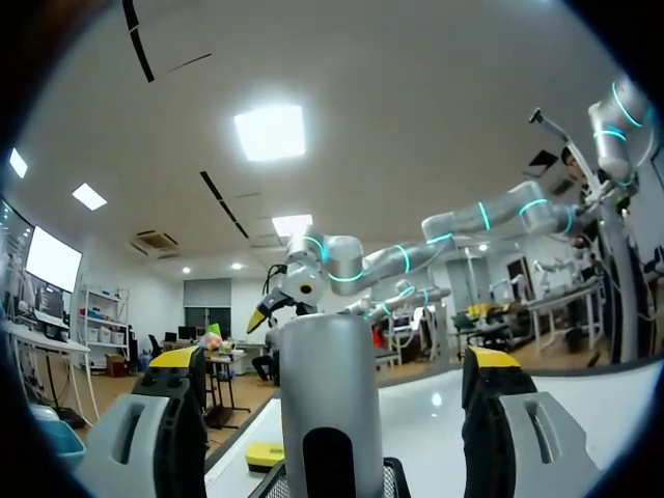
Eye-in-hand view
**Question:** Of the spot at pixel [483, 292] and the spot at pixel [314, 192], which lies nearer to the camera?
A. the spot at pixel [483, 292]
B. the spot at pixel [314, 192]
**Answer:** B

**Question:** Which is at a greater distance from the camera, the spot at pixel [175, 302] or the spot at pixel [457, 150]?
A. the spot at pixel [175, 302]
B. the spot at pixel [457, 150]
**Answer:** A

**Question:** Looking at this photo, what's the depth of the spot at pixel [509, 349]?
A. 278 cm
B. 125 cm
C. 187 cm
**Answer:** A

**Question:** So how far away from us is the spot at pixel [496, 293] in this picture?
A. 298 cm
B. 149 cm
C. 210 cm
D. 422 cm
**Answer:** D

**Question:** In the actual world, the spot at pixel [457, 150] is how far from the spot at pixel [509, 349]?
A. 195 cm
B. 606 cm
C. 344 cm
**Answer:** C

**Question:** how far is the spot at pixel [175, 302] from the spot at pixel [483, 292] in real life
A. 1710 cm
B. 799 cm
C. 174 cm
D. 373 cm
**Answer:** B

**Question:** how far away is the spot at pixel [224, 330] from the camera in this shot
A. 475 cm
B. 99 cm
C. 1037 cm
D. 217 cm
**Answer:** A

